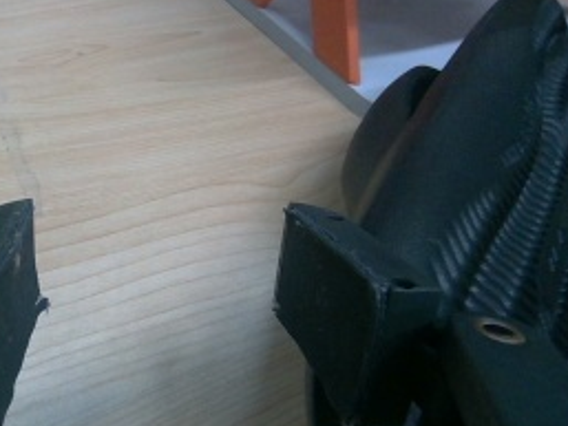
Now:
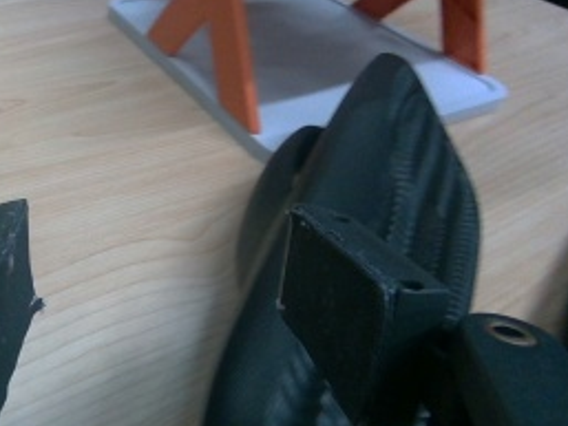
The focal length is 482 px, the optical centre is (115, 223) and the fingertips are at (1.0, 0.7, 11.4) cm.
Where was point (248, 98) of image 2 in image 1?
[350, 46]
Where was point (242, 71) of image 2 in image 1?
[344, 18]
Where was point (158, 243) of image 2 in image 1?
[243, 188]
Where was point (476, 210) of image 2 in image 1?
out of view
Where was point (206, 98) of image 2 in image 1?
[300, 49]
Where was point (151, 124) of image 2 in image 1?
[238, 74]
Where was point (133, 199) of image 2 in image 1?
[218, 144]
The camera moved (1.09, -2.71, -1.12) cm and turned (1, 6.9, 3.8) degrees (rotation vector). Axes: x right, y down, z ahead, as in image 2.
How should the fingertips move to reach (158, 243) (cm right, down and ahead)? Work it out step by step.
Match in image 1: (243, 188)
Lens distortion: small
Corrected for the turn = (243, 188) rotated by (-1, -6.9, -3.8) degrees = (180, 191)
Parallax in y = 191 - 243 = -52 px
Pixels from centre = 191 - 223 = -32 px
Depth = (focal length * move down - pixels from centre * move ahead) / parallax = (482 * (-2.71) - (-32) * (-1.12)) / (-52) = (-1306.22 - 35.84) / (-52) = -1342.06 / (-52) = 25.8 cm
Right of the camera = (x - centre x) * depth / focal length = (158 - 115) * 25.8 / 482 = 2.3 cm
Down from the camera = (y - centre y) * depth / focal length = (243 - 223) * 25.8 / 482 = 1.1 cm
Offset = (right, down, depth) - fingertips = (2.3, 1.1, 25.8) - (1.0, 0.7, 11.4) = (1.3, 0.4, 14.4) cm
Is that point where the fingertips would close? no
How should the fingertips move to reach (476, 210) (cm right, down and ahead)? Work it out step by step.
Match in image 1: out of view, so can't triangulate
Depth by eye: about 26.0 cm
Right of the camera: about 19.7 cm
Down from the camera: about -0.7 cm
Offset = (right, down, depth) - fingertips = (19.7, -0.7, 26.0) - (1.0, 0.7, 11.4) = (18.7, -1.4, 14.6) cm
Is that point where the fingertips would close? no
